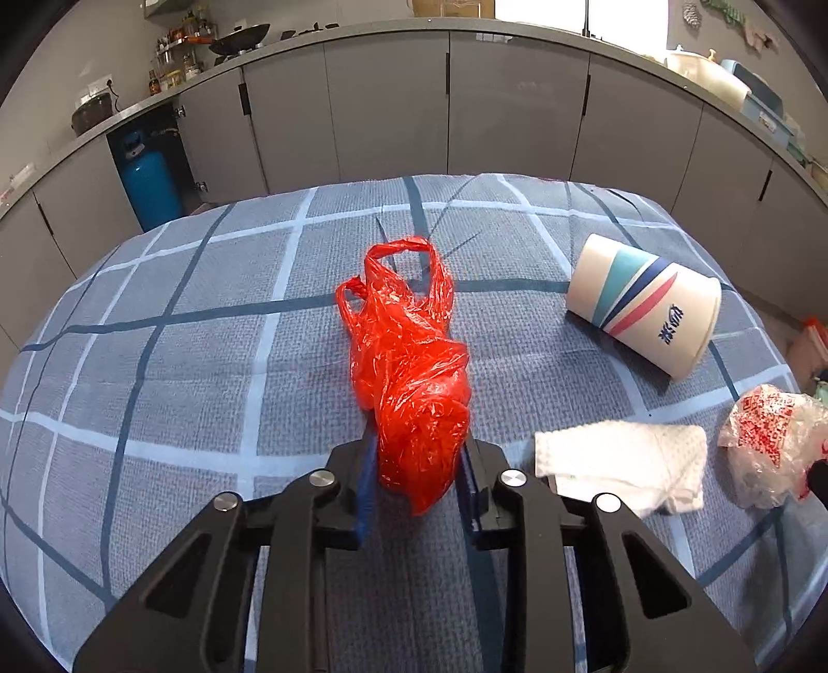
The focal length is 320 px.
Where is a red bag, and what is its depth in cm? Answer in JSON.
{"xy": [407, 367], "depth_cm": 11.4}
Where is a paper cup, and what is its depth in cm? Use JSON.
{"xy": [660, 307], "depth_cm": 12.7}
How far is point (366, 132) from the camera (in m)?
0.954
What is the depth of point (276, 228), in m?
0.258
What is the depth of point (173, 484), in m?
0.119
